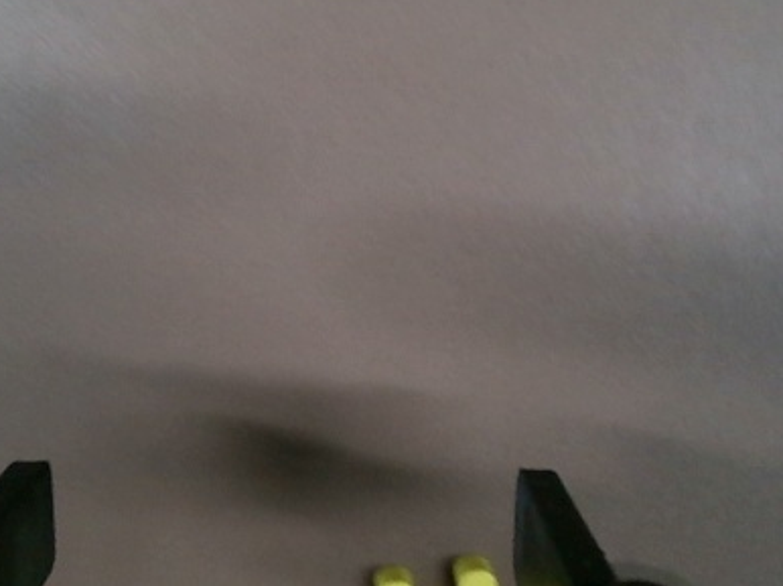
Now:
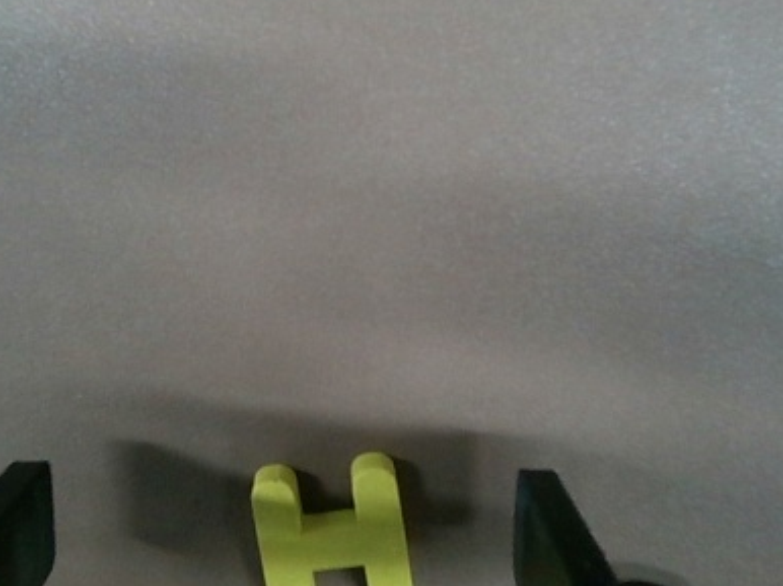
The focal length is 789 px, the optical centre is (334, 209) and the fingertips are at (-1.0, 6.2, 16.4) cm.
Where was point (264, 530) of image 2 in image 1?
out of view
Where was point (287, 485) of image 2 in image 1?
[406, 584]
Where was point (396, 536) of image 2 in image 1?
out of view
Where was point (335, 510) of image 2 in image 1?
out of view
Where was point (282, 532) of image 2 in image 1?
out of view
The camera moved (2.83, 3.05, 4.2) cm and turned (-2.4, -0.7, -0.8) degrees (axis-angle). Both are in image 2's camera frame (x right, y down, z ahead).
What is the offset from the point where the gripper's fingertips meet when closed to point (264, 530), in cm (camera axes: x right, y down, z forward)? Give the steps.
Same point in image 1: out of view, so can't triangulate
Estimated depth ≈ 15.6 cm
Right of the camera = (x − centre x) × depth / focal length = (264 − 334) × 15.6 / 789 = -1.4 cm
Down from the camera = (y − centre y) × depth / focal length = (530 − 209) × 15.6 / 789 = 6.3 cm
Offset = (right, down, depth) − fingertips = (-1.4, 6.3, 15.6) − (-1.0, 6.2, 16.4) = (-0.4, 0.1, -0.8) cm
Would the fingertips close on that exact spot? yes
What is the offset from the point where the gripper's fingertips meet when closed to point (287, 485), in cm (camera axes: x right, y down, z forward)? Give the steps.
Same point in image 1: (406, 584)
Lens distortion: small
With the camera's turn undone = (406, 584) rotated by (2.4, 0.7, 0.8) degrees = (409, 546)
Parallax in x = 409 − 287 = 122 px
Pixels from centre = 409 − 334 = 75 px
Depth = (focal length × move right − pixels from centre × move ahead) / parallax = (789 × 2.83 − 75 × 4.2) / 122 = (2232.87 − 315) / 122 = 1917.87 / 122 = 15.7 cm
Right of the camera = (x − centre x) × depth / focal length = (287 − 334) × 15.7 / 789 = -0.9 cm
Down from the camera = (y − centre y) × depth / focal length = (485 − 209) × 15.7 / 789 = 5.5 cm
Offset = (right, down, depth) − fingertips = (-0.9, 5.5, 15.7) − (-1.0, 6.2, 16.4) = (0.1, -0.7, -0.7) cm
Would the fingertips close on that exact spot? yes
